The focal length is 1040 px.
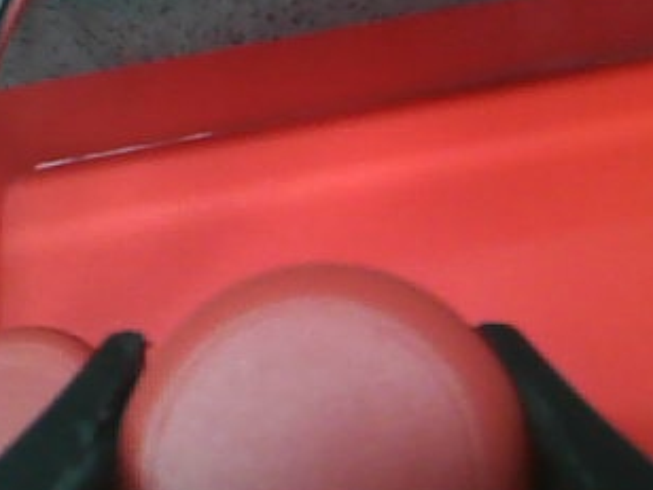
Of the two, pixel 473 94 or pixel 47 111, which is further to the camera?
pixel 473 94

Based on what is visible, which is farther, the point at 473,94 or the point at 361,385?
the point at 473,94

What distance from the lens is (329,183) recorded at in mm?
286

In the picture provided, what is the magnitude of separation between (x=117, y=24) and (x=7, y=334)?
0.241 ft

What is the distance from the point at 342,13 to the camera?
0.238m

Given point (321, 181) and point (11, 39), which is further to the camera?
point (321, 181)

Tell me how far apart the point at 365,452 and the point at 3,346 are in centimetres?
11.9

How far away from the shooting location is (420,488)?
0.090m

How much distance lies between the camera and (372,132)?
29.1cm

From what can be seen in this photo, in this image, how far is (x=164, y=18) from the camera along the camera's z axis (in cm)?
22.9

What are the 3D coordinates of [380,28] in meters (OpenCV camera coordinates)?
(0.014, -0.055, 0.261)

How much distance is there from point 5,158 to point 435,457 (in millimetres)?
213

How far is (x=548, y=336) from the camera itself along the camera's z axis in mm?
264

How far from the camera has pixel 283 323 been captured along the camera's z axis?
0.318 feet

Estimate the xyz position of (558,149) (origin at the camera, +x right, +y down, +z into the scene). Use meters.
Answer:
(0.063, -0.026, 0.286)

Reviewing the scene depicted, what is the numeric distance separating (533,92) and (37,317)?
14.8 centimetres

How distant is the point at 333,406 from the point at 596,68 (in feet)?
0.733

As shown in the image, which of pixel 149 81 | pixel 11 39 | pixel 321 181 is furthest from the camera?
pixel 321 181

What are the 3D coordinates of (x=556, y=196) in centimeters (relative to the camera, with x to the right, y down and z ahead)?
(6.1, -1.3, 28.0)

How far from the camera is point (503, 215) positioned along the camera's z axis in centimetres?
27.8

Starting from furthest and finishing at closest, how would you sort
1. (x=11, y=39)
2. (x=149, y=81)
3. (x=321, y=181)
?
(x=321, y=181) → (x=149, y=81) → (x=11, y=39)

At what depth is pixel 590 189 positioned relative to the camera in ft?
0.917
